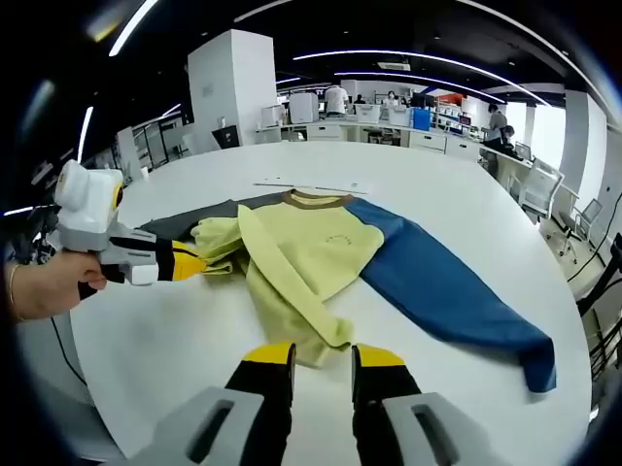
farther from viewpoint the white table at (195, 340) vs pixel (360, 226) ... Pixel (360, 226).
the thin pale strip at (311, 184) camera distance ... 462mm.
farther target (the white pillar at (229, 88), the blue sleeve at (437, 290)) ... The white pillar.
camera distance pixel (200, 96) minus the sweatshirt at (311, 252) ... 1803mm.
Distance (the white table at (195, 340), the thin pale strip at (311, 184)) ... 397mm.
pixel (256, 249) depth from viewpoint ... 203mm.
farther of pixel (293, 123) and pixel (162, 130) ... Pixel (162, 130).
viewer distance to pixel (310, 373) ... 149mm.
